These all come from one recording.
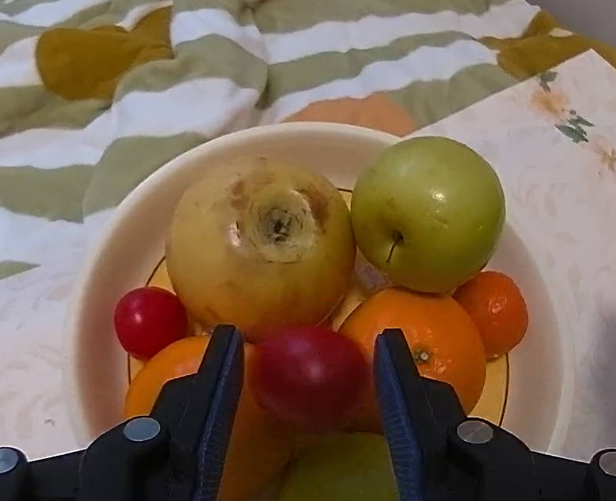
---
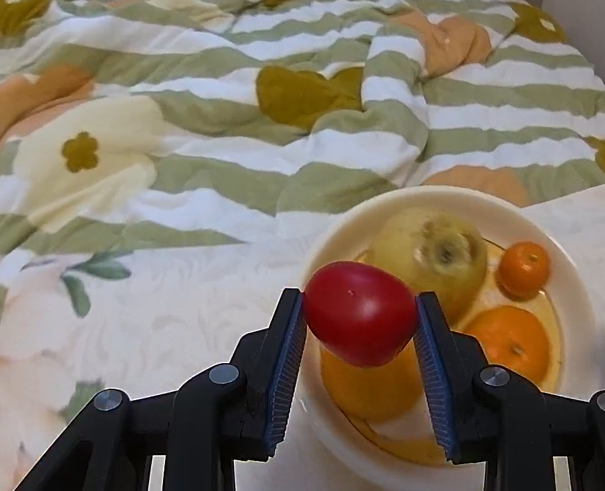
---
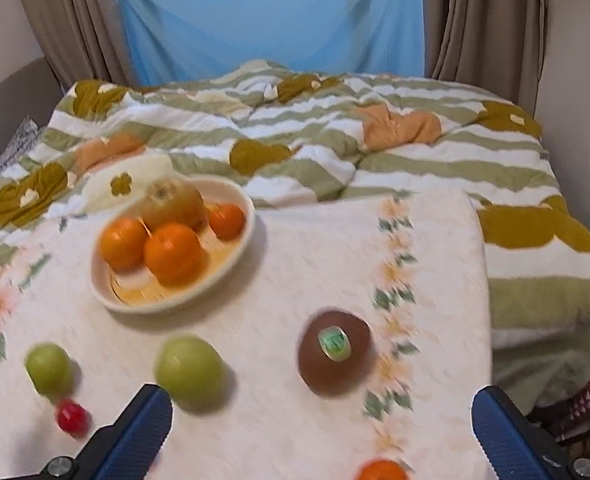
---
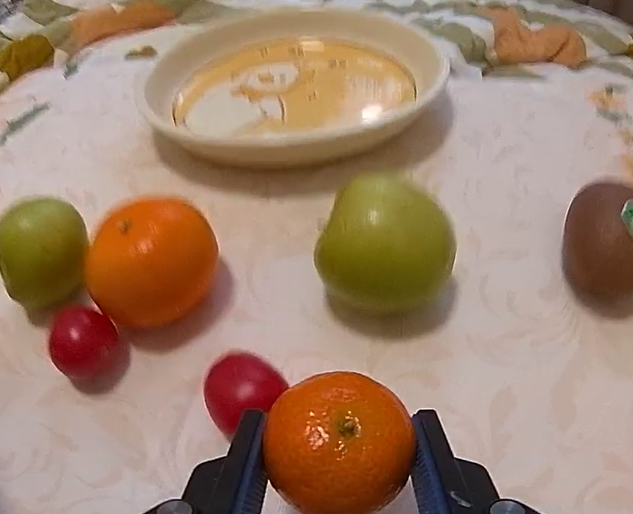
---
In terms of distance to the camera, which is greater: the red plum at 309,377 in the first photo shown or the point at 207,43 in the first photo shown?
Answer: The point at 207,43 in the first photo shown
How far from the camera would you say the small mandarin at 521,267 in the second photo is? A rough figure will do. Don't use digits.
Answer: Two hundred twenty-three millimetres
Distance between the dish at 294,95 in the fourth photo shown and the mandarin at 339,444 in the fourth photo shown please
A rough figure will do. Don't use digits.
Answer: Two hundred fifty-seven millimetres
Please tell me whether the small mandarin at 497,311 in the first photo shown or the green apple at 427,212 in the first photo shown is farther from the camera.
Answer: The small mandarin
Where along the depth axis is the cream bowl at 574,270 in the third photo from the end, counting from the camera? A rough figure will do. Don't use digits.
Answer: Two hundred twenty millimetres
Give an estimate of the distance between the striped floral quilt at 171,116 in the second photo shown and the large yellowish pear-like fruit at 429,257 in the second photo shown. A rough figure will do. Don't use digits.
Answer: Five hundred four millimetres
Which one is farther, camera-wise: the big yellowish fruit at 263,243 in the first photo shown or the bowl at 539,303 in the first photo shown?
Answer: The bowl
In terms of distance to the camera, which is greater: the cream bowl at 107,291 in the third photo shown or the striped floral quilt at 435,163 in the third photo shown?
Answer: The striped floral quilt
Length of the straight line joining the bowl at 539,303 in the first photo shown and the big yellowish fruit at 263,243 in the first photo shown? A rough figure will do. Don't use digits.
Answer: One hundred twenty-four millimetres
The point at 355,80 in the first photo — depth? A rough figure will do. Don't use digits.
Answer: Five hundred thirty-one millimetres
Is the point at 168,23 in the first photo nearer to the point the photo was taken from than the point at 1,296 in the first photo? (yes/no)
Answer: No
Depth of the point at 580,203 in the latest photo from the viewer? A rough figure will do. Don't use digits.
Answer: One hundred ninety-two millimetres
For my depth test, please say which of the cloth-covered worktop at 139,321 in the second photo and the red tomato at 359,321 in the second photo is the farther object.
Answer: The cloth-covered worktop
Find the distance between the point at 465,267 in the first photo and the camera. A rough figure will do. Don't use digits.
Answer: One hundred fifty-seven millimetres
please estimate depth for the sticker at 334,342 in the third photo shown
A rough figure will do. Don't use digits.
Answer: Two hundred forty-four millimetres
